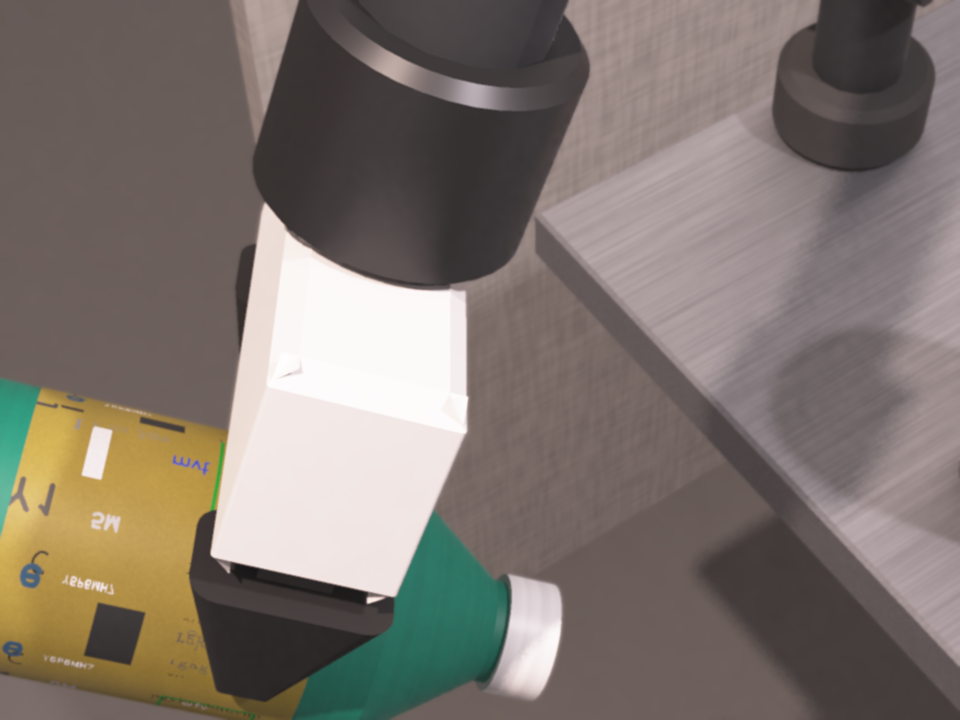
(1) What's the depth of pixel (103, 127) in this frame?
Solution: 199.5 cm
(2) What's farther from the viewpoint: the bottle seen at (131, 599) or pixel (125, 17)?
Solution: Pixel (125, 17)
(3) I'd like to know which is nearer the camera: pixel (909, 126) or pixel (304, 131).
Solution: Pixel (304, 131)
(4) What's the camera depth reading for pixel (487, 273)?
Solution: 36.3 cm
(5) Next: pixel (812, 139) or pixel (405, 54), which is closer to the camera?
Solution: Pixel (405, 54)
(6) Work out how far pixel (487, 273) is from the bottle seen at (131, 599).
Solution: 11.5 cm
(7) Estimate how far pixel (812, 139) lies from pixel (909, 126) in the physical scene.
Solution: 4.2 cm
